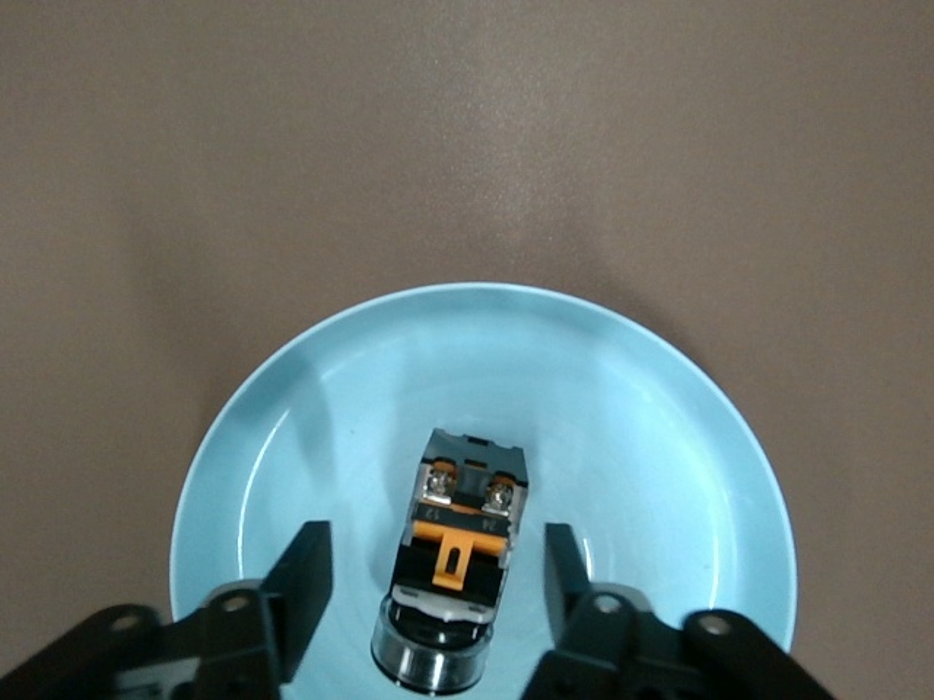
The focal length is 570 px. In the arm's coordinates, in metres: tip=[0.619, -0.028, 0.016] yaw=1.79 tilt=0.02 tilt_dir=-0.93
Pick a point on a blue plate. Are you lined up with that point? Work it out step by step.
Blue plate: at (644, 458)
Going straight down, the gripper lands at: (436, 569)
Offset right in the image: about 0.065 m
Offset up in the image: about 0.028 m
Image right, in the arm's axes = (cos(yaw), sin(yaw)) = (cos(1.79), sin(1.79)) = (-0.217, 0.976)
Image up, in the arm's axes = (-sin(yaw), cos(yaw)) = (-0.976, -0.217)
Move = offset right * image right + offset up * image up = 0.065 * (-0.217, 0.976) + 0.028 * (-0.976, -0.217) = (-0.041, 0.057) m
Target = tip + move = (0.619, -0.028) + (-0.041, 0.057) = (0.578, 0.029) m
Distance to move = sqrt((-0.041)^2 + 0.057^2) = 0.070 m
Lined up (within 0.02 m)? 0.070 >= 0.02, so no
